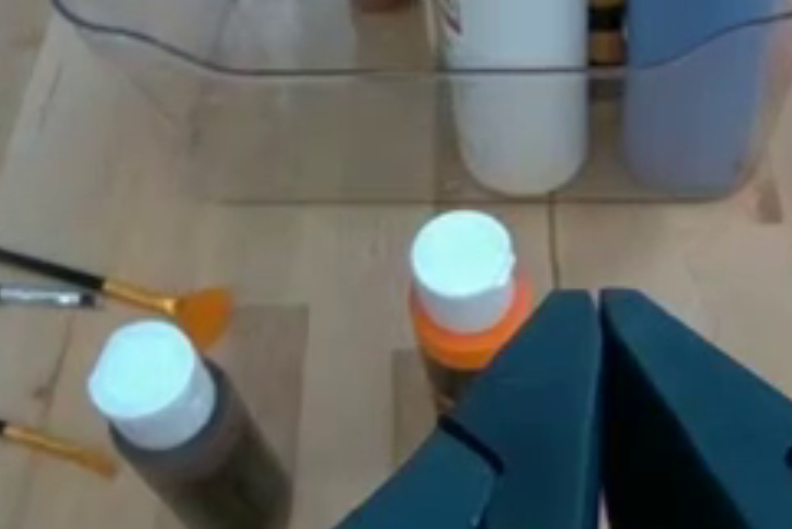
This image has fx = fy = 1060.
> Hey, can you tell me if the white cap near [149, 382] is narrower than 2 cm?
No
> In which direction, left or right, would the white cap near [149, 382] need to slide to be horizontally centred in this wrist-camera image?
right
